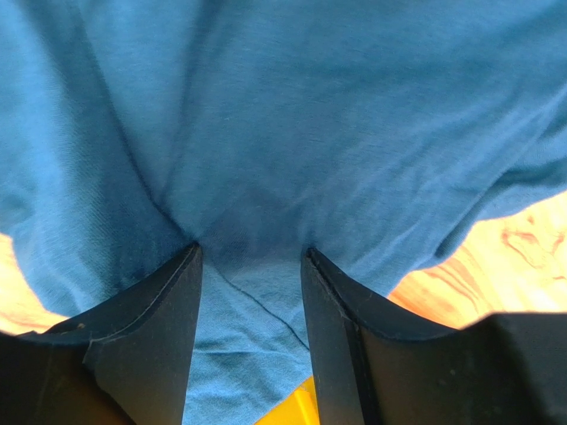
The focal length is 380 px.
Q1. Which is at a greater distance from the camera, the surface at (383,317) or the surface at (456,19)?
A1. The surface at (456,19) is deeper.

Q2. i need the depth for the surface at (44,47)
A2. Approximately 10.0 cm.

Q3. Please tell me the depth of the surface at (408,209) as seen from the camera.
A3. That's 16.8 cm.

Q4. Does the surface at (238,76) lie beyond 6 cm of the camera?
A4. Yes

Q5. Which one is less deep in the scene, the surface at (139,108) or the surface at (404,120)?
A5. The surface at (139,108) is closer to the camera.

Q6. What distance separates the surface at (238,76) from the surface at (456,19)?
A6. roughly 7.6 cm

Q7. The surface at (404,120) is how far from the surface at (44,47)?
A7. Estimated: 12.0 cm.

